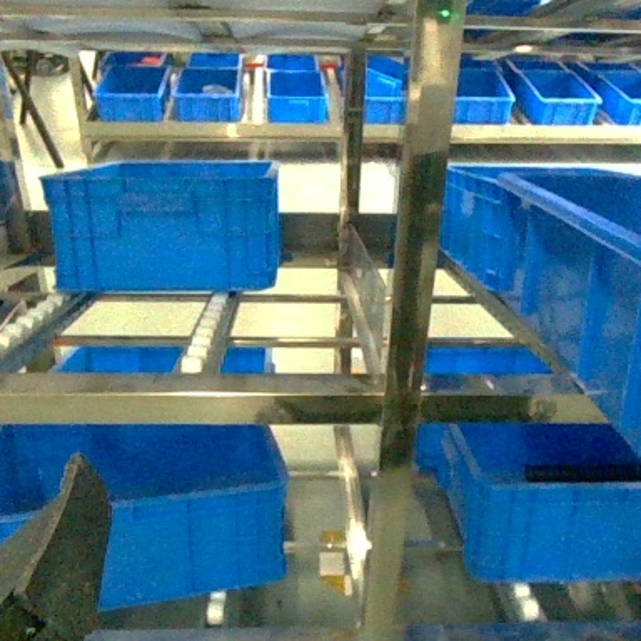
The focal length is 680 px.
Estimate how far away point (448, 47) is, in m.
0.517
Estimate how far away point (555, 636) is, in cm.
88.8
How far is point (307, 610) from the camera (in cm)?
125.1
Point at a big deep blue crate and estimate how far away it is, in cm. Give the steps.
Position in the image: (139, 226)
Edges: (52, 226), (279, 226)
Size in pixels = 279 - 52 = 227 px
Physical size ~ 31.2 cm
Distance = focal length * physical size / size in pixels = 680 * 31.2 / 227 = 93.5 cm
